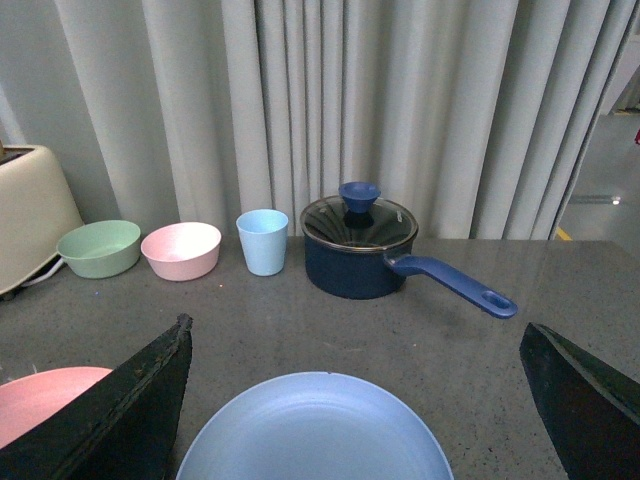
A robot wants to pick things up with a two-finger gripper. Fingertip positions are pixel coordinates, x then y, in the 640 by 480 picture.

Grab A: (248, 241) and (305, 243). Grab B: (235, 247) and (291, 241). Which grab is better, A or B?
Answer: B

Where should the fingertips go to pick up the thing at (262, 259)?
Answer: [[234, 249], [293, 245]]

